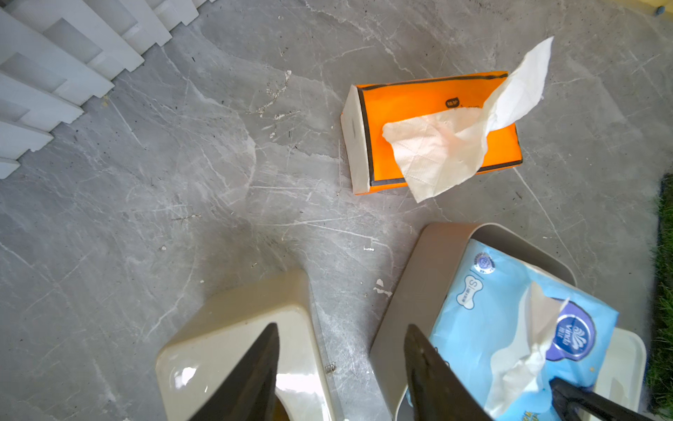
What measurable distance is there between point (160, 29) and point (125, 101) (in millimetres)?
77

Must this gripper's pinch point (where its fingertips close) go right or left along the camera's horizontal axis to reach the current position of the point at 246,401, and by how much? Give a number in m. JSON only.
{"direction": "left", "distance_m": 0.027}

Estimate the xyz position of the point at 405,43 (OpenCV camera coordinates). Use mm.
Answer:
(84, -188, 291)

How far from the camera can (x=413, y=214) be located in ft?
0.934

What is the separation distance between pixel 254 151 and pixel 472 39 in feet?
1.011

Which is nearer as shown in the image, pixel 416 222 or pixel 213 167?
pixel 213 167

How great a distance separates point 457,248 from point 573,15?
390 millimetres

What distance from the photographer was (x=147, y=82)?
0.806 ft

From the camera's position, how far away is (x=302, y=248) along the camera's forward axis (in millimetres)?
264

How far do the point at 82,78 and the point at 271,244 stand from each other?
0.223 metres

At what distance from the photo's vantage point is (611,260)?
32.4 centimetres

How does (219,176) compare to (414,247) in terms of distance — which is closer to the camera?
(219,176)

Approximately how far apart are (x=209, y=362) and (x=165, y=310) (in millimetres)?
120

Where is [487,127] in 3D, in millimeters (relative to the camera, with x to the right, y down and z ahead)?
(97, -47, 151)

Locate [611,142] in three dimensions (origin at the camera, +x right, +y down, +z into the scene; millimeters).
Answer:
(388, -83, 332)

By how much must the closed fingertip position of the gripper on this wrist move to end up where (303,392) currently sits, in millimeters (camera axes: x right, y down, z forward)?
(-25, 78, 75)

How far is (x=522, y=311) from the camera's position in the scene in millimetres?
179

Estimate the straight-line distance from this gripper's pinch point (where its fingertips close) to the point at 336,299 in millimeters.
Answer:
179

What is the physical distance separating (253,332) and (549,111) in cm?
43.2

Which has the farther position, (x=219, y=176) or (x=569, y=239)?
(x=569, y=239)

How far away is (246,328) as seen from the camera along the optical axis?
0.541ft

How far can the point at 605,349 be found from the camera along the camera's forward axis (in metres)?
0.182

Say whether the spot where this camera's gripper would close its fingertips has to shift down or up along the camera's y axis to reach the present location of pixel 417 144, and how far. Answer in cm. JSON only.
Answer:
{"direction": "up", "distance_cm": 9.3}

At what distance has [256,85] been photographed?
0.861ft

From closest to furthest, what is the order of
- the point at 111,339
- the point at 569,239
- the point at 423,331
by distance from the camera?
the point at 423,331 → the point at 111,339 → the point at 569,239

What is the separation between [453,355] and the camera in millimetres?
182

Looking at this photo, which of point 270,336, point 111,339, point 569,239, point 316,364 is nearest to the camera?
point 270,336
